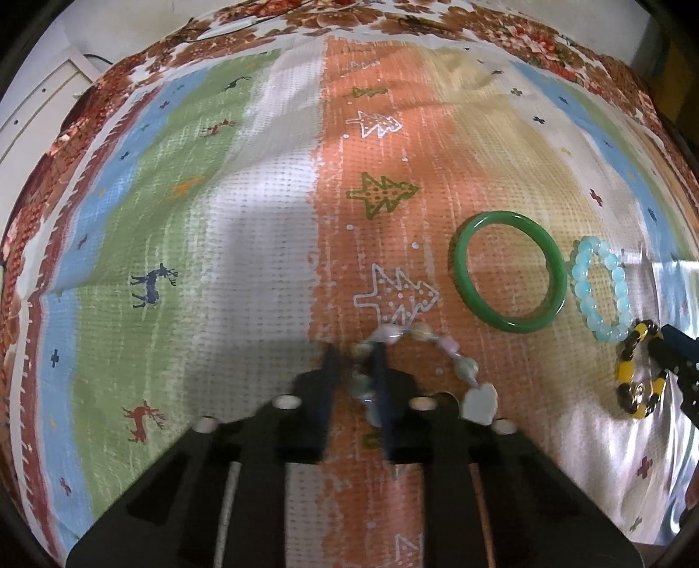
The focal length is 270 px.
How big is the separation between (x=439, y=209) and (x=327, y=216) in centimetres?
6.5

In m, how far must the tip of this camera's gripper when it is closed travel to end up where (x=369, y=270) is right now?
0.045

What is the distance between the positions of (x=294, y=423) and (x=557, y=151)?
11.36 inches

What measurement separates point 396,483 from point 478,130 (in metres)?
0.251

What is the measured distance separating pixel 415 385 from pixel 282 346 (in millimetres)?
63

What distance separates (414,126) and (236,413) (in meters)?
0.222

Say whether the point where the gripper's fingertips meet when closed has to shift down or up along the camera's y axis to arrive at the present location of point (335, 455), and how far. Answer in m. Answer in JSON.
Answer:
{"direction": "down", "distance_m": 0.036}

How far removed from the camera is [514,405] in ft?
0.346

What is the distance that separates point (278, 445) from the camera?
0.199 ft

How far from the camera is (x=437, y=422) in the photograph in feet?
0.225

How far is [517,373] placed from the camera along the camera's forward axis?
112mm

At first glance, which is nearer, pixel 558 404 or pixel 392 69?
pixel 558 404

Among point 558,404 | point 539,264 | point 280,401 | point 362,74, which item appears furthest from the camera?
point 362,74

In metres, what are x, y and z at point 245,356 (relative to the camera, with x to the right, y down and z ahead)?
(-0.051, 0.032, 0.116)

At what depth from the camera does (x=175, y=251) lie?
13.7cm

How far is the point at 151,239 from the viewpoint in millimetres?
141

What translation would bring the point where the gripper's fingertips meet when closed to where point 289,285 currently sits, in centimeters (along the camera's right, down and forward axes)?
(-3.2, -3.6, 0.0)

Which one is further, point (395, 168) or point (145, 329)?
point (395, 168)

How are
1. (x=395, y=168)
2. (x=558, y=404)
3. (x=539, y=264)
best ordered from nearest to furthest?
(x=558, y=404) → (x=539, y=264) → (x=395, y=168)

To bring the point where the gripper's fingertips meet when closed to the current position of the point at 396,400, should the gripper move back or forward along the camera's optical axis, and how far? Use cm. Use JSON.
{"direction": "back", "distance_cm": 5.0}

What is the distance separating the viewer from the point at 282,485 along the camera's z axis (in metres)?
0.046

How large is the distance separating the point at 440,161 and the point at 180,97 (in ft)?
1.148

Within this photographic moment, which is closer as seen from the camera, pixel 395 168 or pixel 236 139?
pixel 395 168

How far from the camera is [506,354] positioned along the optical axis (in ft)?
0.381

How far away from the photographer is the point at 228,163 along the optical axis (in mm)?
170

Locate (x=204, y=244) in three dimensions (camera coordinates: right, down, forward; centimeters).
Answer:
(-8.8, -2.6, 13.9)

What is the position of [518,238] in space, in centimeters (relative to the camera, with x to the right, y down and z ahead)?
(10.0, -3.0, 14.0)
